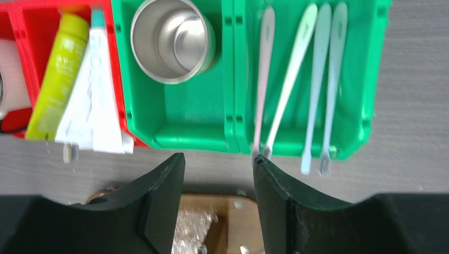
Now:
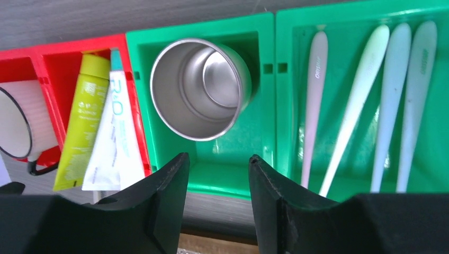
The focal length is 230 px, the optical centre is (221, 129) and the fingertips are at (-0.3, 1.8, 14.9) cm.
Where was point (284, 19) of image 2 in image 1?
out of view
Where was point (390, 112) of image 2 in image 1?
[319, 69]
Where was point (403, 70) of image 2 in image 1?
[327, 36]
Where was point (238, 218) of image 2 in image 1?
[202, 177]
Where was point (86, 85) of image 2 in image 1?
[64, 42]
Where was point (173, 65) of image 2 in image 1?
[150, 22]
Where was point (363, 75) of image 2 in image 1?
[300, 39]
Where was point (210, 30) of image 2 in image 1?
out of view
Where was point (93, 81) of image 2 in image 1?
[72, 39]
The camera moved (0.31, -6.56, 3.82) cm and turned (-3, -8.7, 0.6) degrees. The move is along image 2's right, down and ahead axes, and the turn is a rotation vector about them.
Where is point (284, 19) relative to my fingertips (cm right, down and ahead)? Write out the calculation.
In image 1: out of view, so can't triangulate
Depth by eye ≈ 14.3 cm
Right of the camera = (x − centre x) × depth / focal length = (284 − 221) × 14.3 / 230 = 3.9 cm
Down from the camera = (y − centre y) × depth / focal length = (19 − 129) × 14.3 / 230 = -6.8 cm
From the fingertips = (right, down, depth) − fingertips = (3.9, -6.8, 14.3) − (-0.3, 1.8, 14.9) = (4.2, -8.6, -0.6) cm
Between the fingers? no
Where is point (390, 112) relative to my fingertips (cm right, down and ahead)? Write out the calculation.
In image 1: (319, 69)
Lens distortion: small
Without the rotation = (319, 69) rotated by (3, 8.7, -0.6) degrees = (365, 49)
Disparity in y = 49 − 112 = -63 px
Pixels from centre = 49 − 129 = -80 px
Depth = (focal length × move down − pixels from centre × move ahead) / disparity = (230 × (-6.56) − (-80) × 3.82) / (-63) = (-1508.8 − (-305.6)) / (-63) = -1203.2 / (-63) = 19.1 cm
Right of the camera ≈ 14.2 cm
Down from the camera ≈ -1.5 cm
From the fingertips = (right, down, depth) − fingertips = (14.2, -1.5, 19.1) − (-0.3, 1.8, 14.9) = (14.5, -3.3, 4.2) cm
Between the fingers? no
